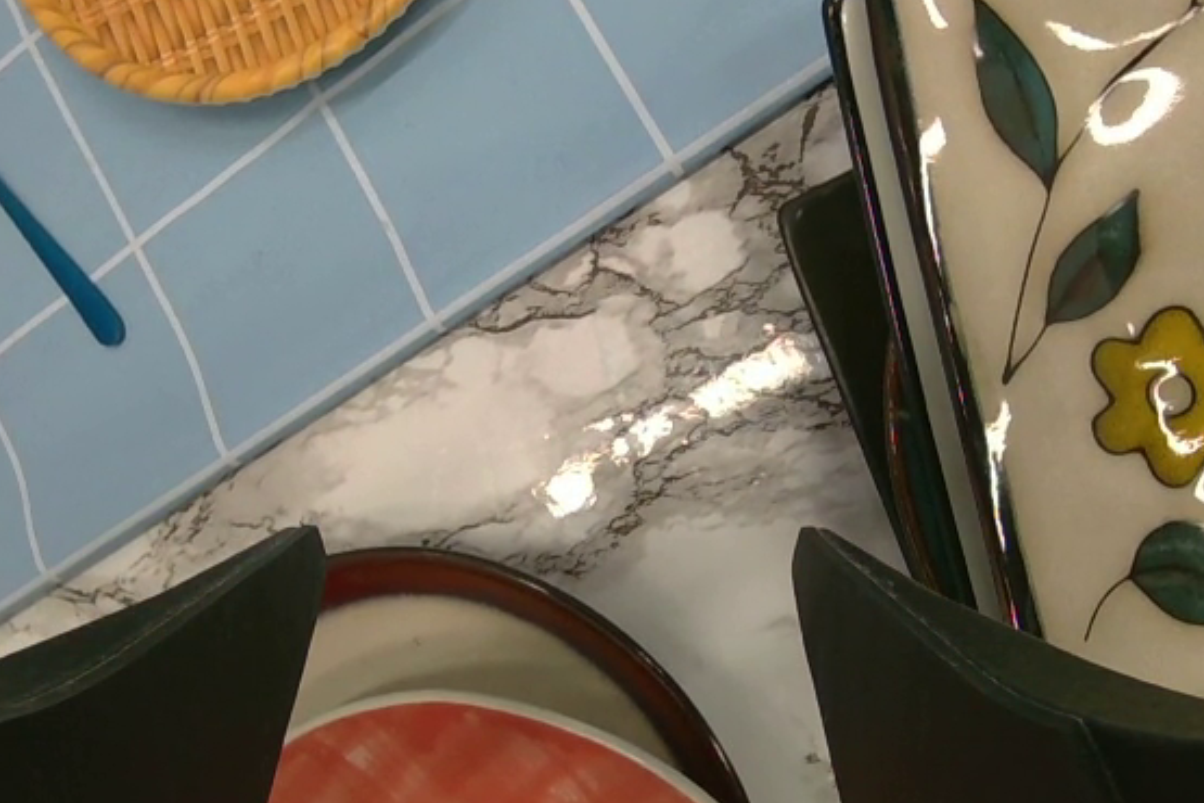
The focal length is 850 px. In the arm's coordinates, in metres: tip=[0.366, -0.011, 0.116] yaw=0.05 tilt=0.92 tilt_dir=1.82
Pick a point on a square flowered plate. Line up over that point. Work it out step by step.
Square flowered plate: pixel (1074, 64)
Going straight down, the gripper lands at: (659, 512)
Offset right in the image ≈ 0.094 m
Offset up in the image ≈ 0.092 m
Image right, in the arm's axes = (cos(yaw), sin(yaw)) = (cos(0.05), sin(0.05)) = (0.999, 0.050)
Image up, in the arm's axes = (-sin(yaw), cos(yaw)) = (-0.050, 0.999)
Move = offset right * image right + offset up * image up = 0.094 * (0.999, 0.050) + 0.092 * (-0.050, 0.999) = (0.089, 0.097) m
New position = tip + move = (0.366, -0.011) + (0.089, 0.097) = (0.455, 0.086) m
Distance to move = sqrt(0.089^2 + 0.097^2) = 0.132 m
Lined up before the move (within 0.02 m)? 0.132 >= 0.02, so no
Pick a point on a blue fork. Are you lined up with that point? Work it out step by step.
Blue fork: pixel (92, 302)
Going straight down, the gripper lands at: (659, 512)
Offset right in the image ≈ -0.194 m
Offset up in the image ≈ 0.070 m
Image right, in the arm's axes = (cos(yaw), sin(yaw)) = (cos(0.05), sin(0.05)) = (0.999, 0.050)
Image up, in the arm's axes = (-sin(yaw), cos(yaw)) = (-0.050, 0.999)
Move = offset right * image right + offset up * image up = -0.194 * (0.999, 0.050) + 0.070 * (-0.050, 0.999) = (-0.197, 0.060) m
New position = tip + move = (0.366, -0.011) + (-0.197, 0.060) = (0.169, 0.049) m
Distance to move = sqrt((-0.197)^2 + 0.060^2) = 0.206 m
Lined up (within 0.02 m)? 0.206 >= 0.02, so no
